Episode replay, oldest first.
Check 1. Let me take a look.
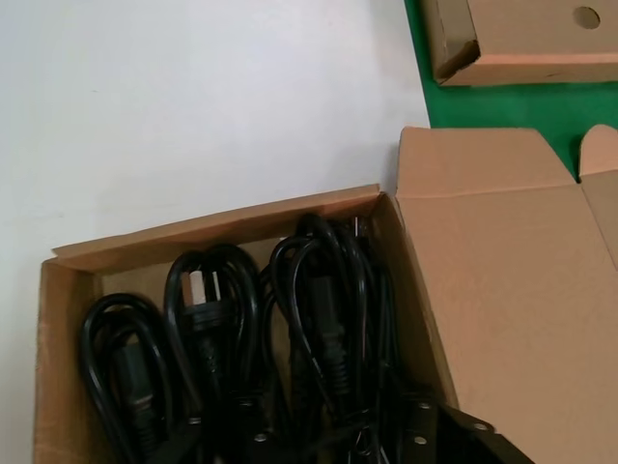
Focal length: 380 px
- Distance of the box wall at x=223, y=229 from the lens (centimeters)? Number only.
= 21.7
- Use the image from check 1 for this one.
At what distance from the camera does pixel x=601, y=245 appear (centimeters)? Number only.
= 27.7
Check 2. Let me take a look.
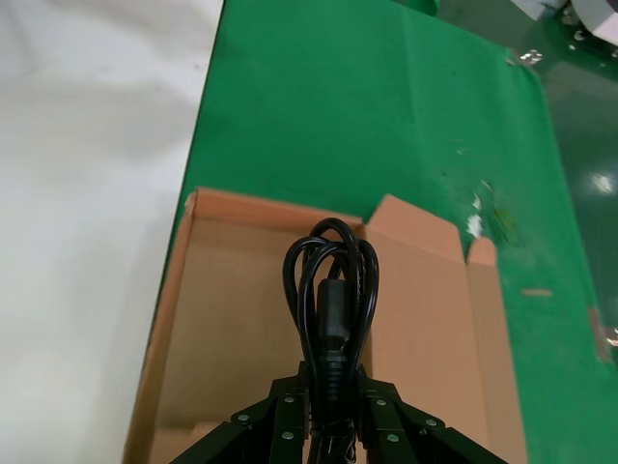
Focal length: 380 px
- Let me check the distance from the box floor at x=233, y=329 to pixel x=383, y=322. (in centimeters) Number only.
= 14.6
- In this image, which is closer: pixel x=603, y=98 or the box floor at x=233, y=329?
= box floor at x=233, y=329
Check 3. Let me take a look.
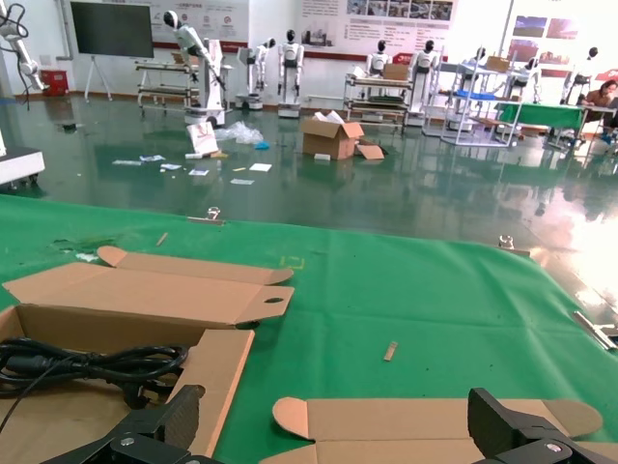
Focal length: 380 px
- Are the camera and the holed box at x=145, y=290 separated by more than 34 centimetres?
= Yes
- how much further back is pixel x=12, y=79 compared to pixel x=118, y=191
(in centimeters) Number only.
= 206.3
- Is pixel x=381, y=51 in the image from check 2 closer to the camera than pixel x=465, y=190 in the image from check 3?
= Yes
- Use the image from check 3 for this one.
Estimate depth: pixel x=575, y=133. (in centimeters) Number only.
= 492.7
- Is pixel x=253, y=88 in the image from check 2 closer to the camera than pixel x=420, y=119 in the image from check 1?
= No
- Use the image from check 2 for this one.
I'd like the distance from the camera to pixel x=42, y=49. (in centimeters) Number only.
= 41.6
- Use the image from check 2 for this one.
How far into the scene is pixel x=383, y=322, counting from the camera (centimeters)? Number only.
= 37.0
